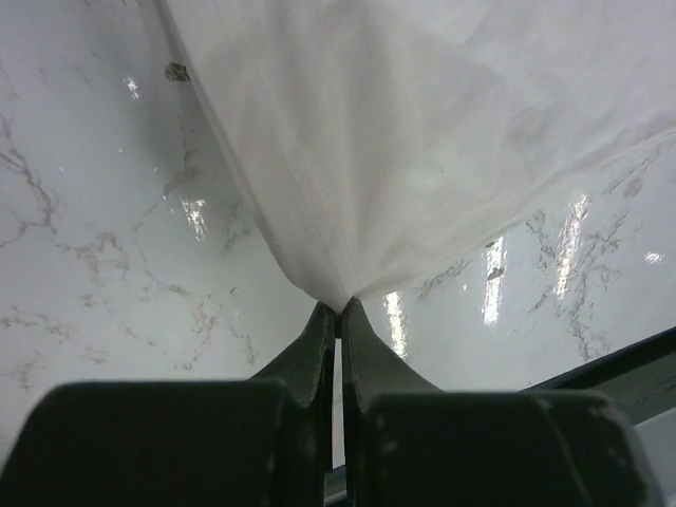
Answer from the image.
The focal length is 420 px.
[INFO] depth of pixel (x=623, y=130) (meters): 0.205
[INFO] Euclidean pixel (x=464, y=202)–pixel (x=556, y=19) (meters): 0.082
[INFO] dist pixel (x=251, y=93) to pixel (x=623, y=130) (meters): 0.183
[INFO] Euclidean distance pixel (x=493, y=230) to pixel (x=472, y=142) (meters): 0.056
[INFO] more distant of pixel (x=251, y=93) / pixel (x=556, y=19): pixel (x=556, y=19)
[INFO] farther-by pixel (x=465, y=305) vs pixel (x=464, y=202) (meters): 0.050
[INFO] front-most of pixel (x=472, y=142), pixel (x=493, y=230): pixel (x=472, y=142)
